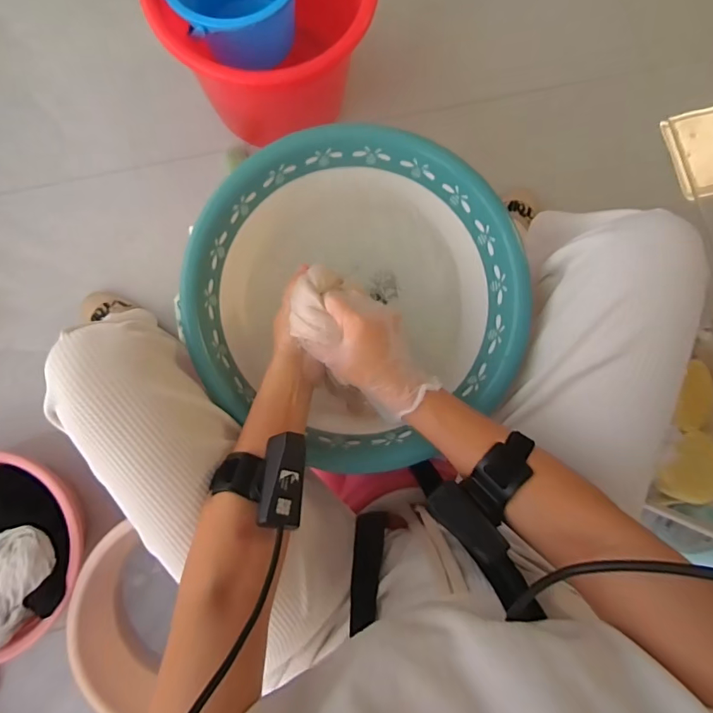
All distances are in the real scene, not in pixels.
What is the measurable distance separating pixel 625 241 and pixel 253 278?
1.373ft

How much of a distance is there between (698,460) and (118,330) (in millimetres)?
943

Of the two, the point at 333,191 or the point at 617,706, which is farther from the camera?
the point at 333,191

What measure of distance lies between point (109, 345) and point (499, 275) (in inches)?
16.15

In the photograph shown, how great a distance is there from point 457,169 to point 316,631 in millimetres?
484

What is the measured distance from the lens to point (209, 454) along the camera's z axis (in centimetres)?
42.8

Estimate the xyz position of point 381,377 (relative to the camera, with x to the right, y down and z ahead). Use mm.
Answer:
(22, 16, 441)

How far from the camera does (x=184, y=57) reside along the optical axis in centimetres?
57.4

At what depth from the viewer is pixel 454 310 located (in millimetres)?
603

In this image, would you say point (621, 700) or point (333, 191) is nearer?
point (621, 700)

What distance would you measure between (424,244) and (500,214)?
129 mm

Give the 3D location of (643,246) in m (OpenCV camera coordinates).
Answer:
(0.260, -0.104, 0.422)

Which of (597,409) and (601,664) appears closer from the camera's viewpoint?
(601,664)

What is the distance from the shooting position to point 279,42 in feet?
2.13

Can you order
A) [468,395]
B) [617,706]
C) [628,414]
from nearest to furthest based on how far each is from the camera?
[617,706] → [628,414] → [468,395]

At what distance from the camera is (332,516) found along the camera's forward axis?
1.627 feet

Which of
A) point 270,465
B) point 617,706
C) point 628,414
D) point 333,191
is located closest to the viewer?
point 617,706

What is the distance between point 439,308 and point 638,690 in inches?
16.78

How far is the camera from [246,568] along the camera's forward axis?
1.221 ft

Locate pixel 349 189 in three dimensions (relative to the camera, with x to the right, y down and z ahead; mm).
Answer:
(-10, -227, 591)

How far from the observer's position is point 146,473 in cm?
41.2

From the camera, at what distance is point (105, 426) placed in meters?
0.40

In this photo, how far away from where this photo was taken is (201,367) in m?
0.47
